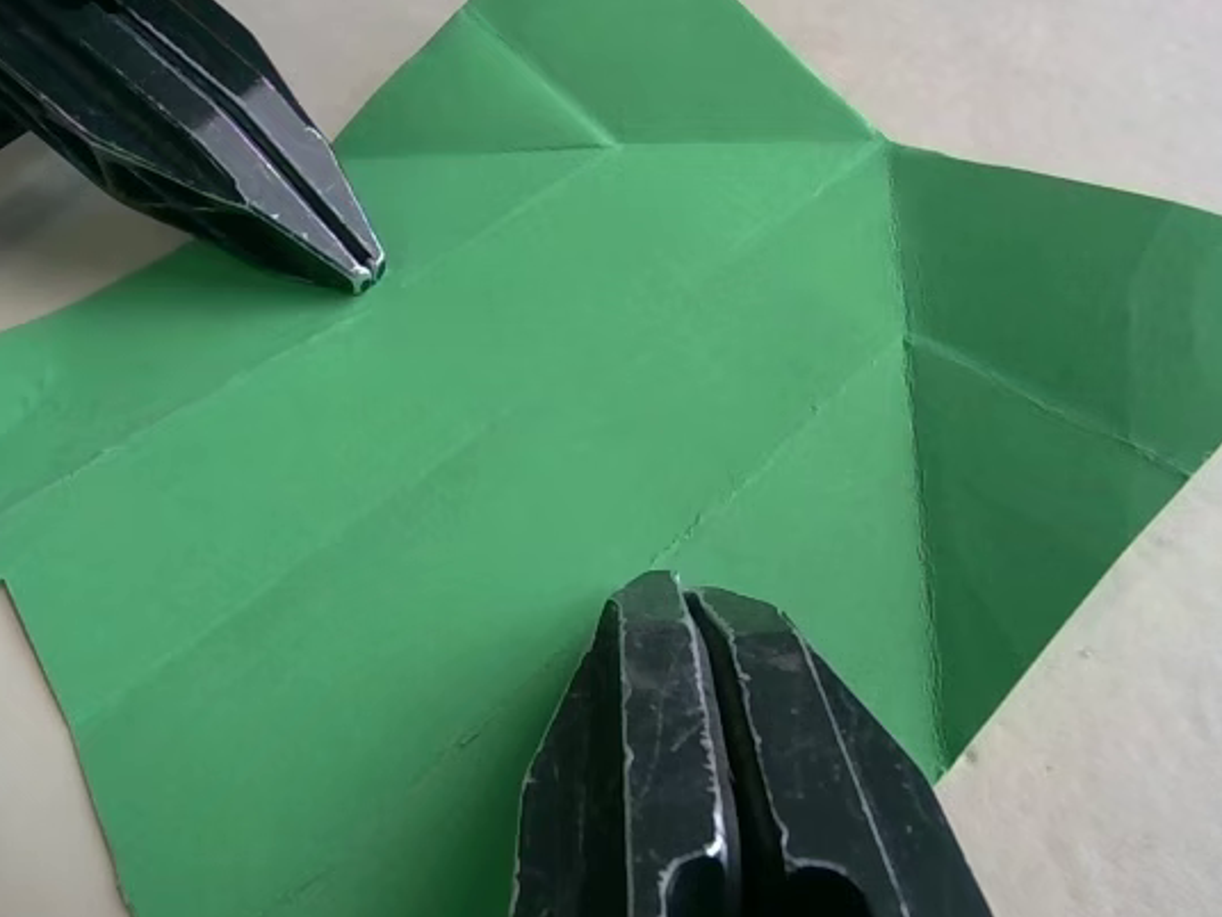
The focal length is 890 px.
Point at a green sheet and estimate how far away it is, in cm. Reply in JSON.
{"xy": [689, 325], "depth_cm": 13.0}
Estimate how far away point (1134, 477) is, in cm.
10.7
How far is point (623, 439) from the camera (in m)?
0.121
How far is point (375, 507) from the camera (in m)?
0.118
